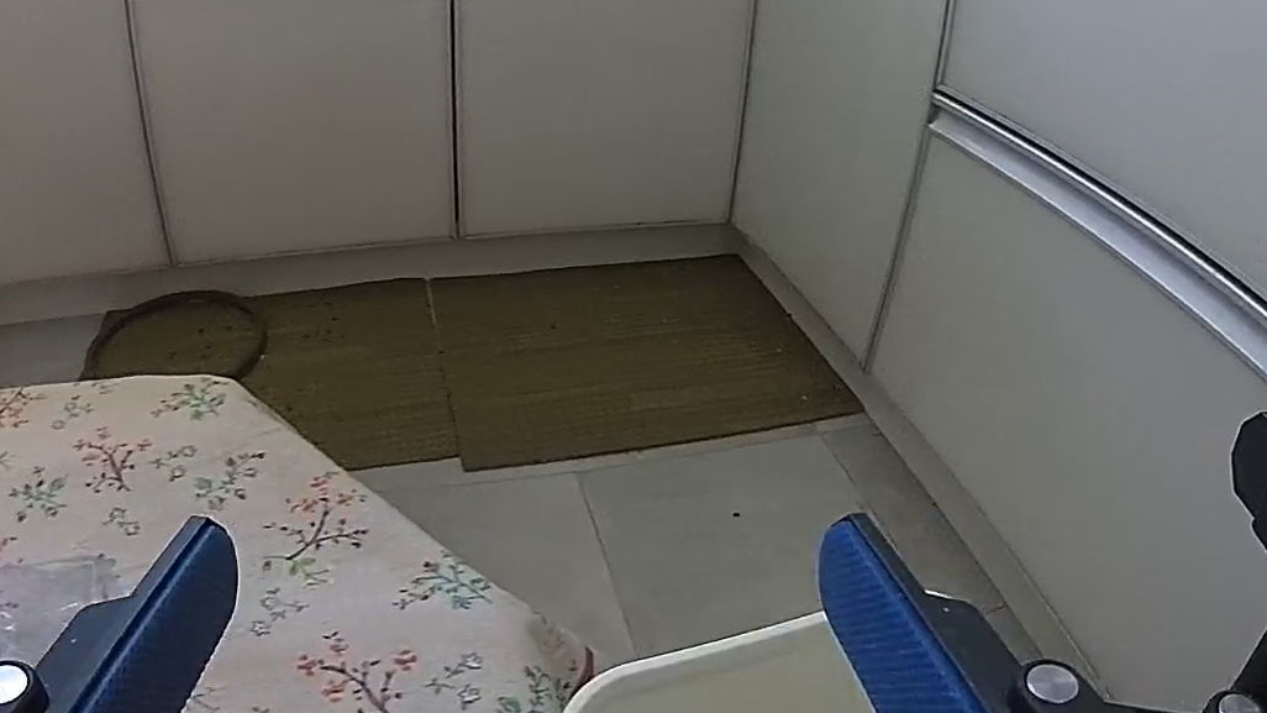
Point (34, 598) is 23 mm above the table.
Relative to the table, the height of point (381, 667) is 0 mm.
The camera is 293 mm above the table.
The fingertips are 198 mm off the table.
